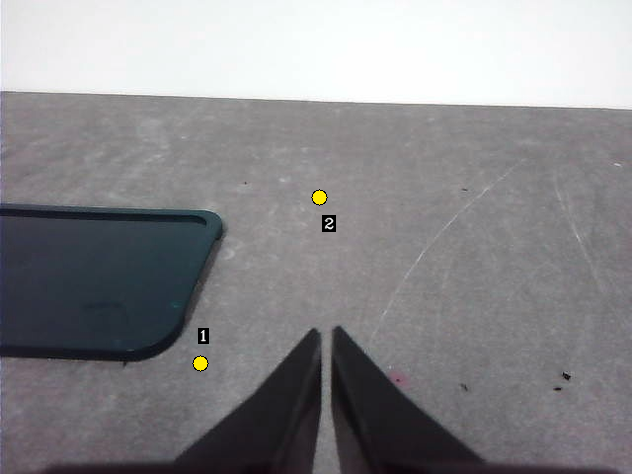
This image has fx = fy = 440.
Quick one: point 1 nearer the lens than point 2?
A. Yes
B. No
A. Yes

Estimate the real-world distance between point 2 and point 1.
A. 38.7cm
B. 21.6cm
B. 21.6cm

